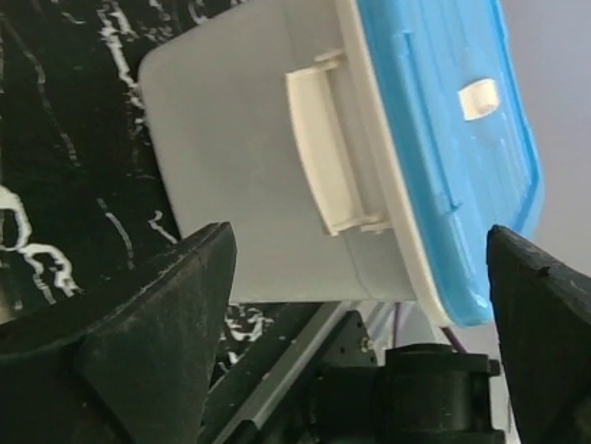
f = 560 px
Which way should the blue lid slide to get closer to the centre of the photo, left or right?
A: left
B: right

A

Suppose a toy car drives from the white latch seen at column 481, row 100 straight to the photo's right side. Does it have to cross the middle of the photo?
A: yes
B: no

B

To approach the blue lid from its side facing away from the gripper, should you come in from the left or right, in the camera's view?
A: right
B: left

A

